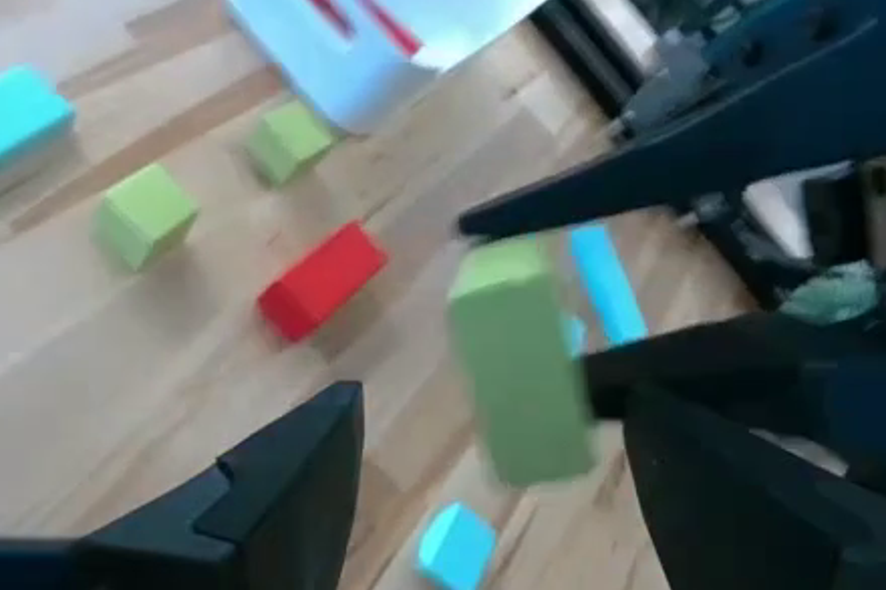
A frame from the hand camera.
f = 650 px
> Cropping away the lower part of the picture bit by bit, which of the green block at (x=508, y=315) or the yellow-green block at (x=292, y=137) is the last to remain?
The yellow-green block.
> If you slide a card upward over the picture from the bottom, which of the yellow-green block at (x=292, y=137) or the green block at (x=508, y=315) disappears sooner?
The green block.
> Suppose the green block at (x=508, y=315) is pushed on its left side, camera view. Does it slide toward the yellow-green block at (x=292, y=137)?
No.
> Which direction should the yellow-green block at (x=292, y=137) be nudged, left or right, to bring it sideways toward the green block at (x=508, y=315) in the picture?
Right.
